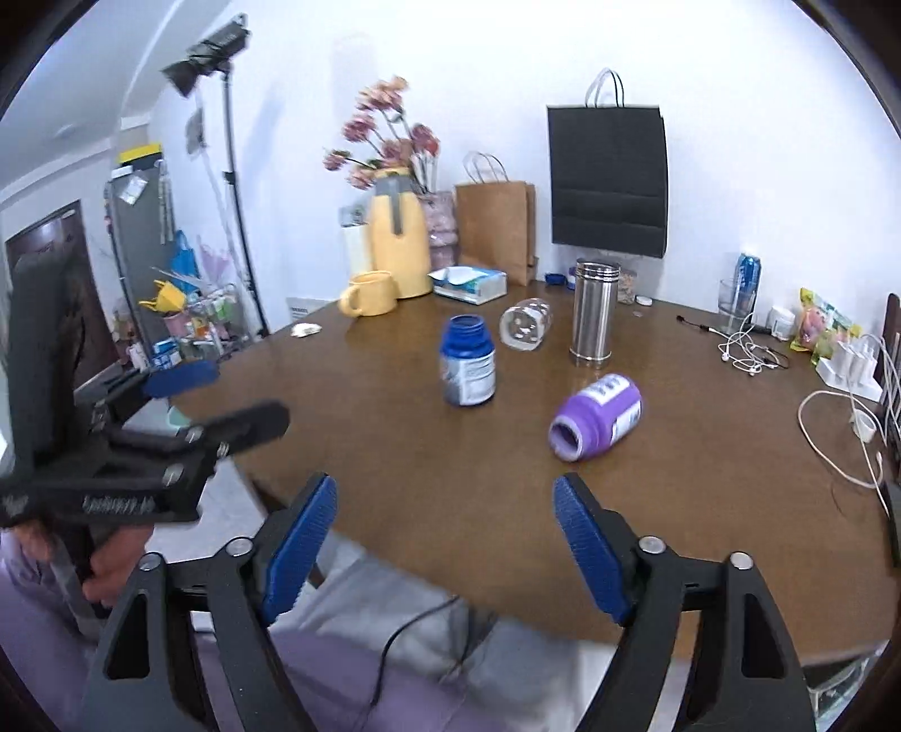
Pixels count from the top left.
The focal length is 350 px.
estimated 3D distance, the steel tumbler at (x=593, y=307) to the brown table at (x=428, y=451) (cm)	27.8
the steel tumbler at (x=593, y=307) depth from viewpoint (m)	0.418
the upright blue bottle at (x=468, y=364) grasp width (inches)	2.4
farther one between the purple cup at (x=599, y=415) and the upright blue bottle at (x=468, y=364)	upright blue bottle
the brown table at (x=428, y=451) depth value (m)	0.348
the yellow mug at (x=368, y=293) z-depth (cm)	67.5
